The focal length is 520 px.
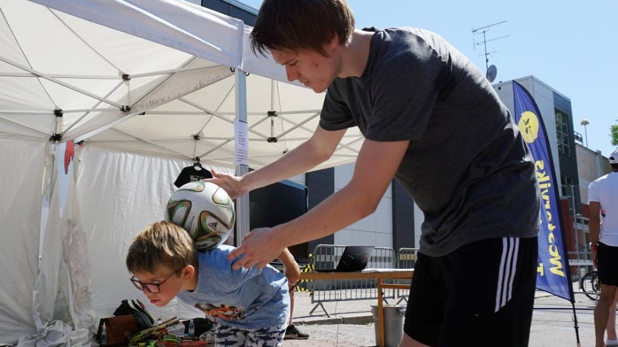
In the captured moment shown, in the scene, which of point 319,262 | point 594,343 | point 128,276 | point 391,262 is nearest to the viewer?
point 594,343

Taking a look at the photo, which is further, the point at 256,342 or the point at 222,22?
the point at 222,22

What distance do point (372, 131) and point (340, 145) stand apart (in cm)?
723

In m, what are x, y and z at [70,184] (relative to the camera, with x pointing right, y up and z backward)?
(-3.37, -0.15, -7.34)

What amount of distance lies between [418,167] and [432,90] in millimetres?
288

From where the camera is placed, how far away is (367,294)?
555 inches

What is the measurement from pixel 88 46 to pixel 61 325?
3456 mm

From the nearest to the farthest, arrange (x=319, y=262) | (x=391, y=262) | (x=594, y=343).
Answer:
(x=594, y=343)
(x=319, y=262)
(x=391, y=262)

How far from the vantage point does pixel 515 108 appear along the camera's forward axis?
606 cm

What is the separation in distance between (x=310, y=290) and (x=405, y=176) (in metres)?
10.4

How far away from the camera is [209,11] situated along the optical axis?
459cm

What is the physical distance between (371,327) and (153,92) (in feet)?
16.5

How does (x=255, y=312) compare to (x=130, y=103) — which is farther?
(x=130, y=103)

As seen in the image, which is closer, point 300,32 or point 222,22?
point 300,32

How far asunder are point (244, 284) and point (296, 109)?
20.0 ft

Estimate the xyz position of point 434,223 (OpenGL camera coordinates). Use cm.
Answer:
(43, -17, -179)

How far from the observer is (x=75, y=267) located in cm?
695

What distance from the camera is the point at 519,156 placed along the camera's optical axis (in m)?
1.72

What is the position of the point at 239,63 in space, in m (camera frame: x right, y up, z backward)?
(-0.64, 1.03, -4.84)

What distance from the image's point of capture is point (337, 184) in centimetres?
1748

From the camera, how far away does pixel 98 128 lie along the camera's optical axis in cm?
695

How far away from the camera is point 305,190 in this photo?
8742 mm

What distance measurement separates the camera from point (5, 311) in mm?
6422
